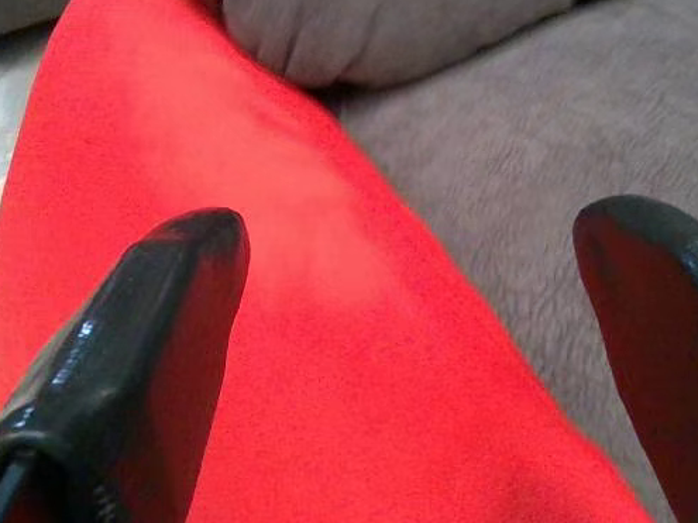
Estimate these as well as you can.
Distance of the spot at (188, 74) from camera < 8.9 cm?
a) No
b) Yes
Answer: a
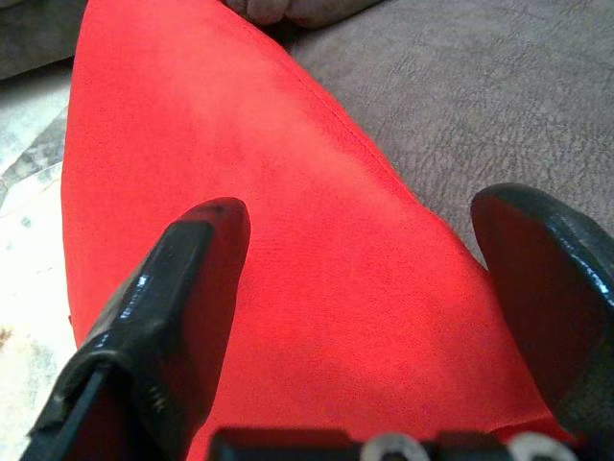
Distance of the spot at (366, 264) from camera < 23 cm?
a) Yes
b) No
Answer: a
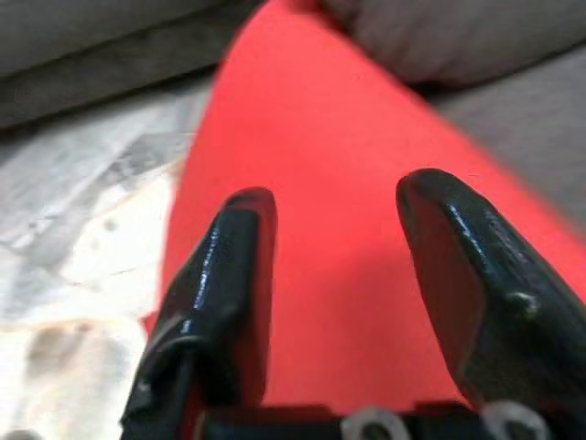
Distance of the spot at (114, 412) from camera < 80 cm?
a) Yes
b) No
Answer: a
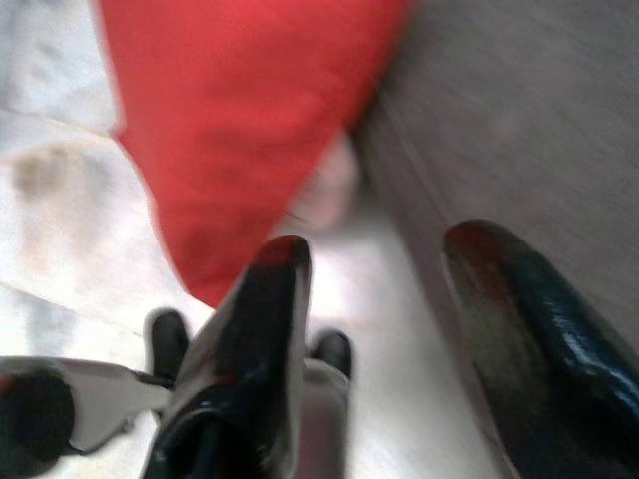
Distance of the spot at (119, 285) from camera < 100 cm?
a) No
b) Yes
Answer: b
